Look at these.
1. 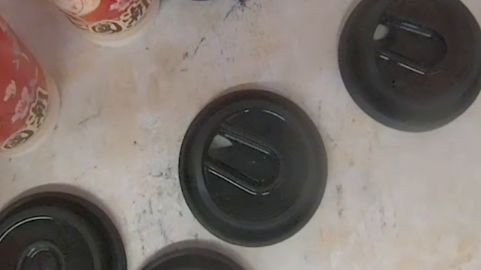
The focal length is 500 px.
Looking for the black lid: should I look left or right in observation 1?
Right
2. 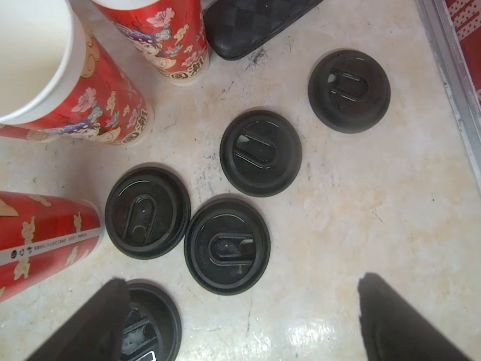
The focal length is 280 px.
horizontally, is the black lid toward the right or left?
Right
